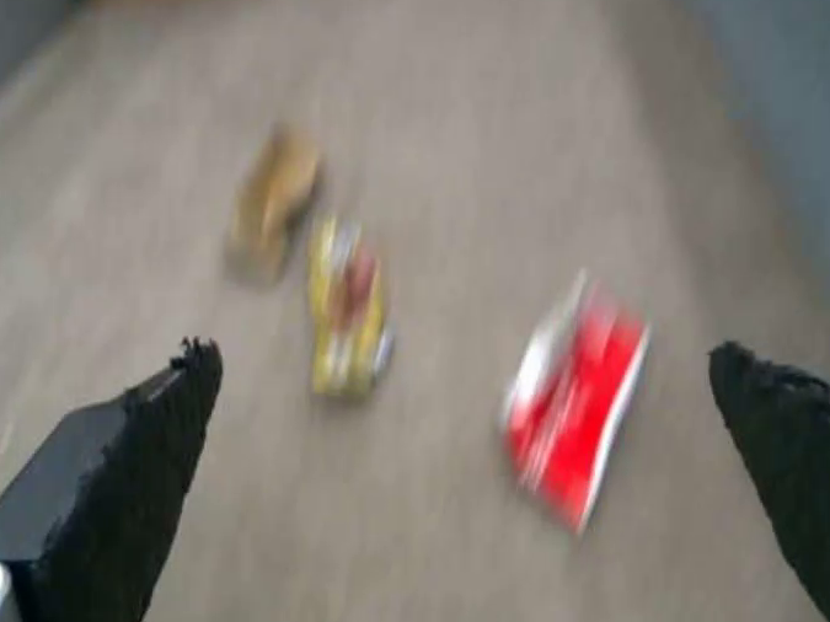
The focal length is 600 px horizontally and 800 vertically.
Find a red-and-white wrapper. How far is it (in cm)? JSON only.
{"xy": [572, 391], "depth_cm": 48.1}
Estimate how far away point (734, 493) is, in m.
0.441
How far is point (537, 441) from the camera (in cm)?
45.8
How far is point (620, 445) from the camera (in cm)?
47.7
